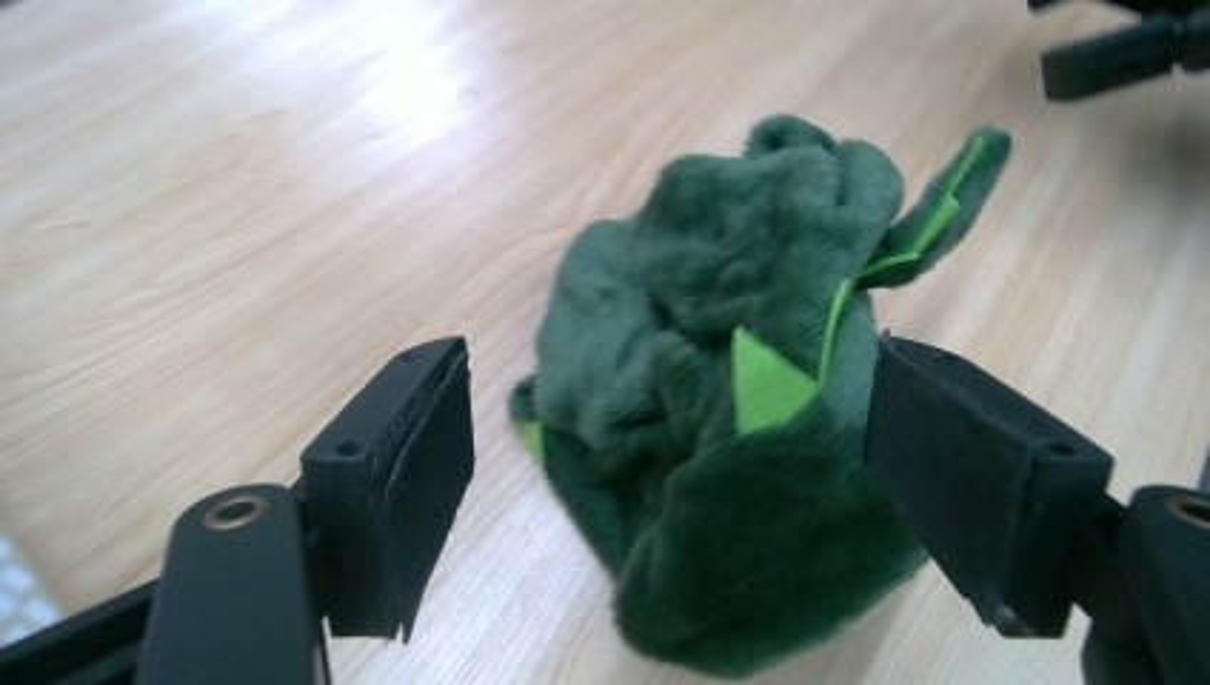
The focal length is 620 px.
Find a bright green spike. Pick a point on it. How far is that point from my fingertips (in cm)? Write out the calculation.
Where the fingertips would meet: pixel (661, 378), depth ≈ 11.2 cm
Bright green spike: pixel (774, 386), depth ≈ 11.5 cm
Forward = object depth - fingertip depth = 11.5 - 11.2 = 0.3 cm
Right of the fingertips ≈ 2.1 cm
Down from the fingertips ≈ 0.2 cm
Total distance = sqrt(forward^2 + right^2 + down^2) = sqrt(0.3^2 + 2.1^2 + 0.2^2) = 2.1 cm
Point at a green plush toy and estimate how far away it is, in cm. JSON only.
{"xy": [692, 406], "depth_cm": 14.5}
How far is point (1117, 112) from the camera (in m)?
0.319
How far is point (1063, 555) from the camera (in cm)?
6.7
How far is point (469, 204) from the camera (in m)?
0.274
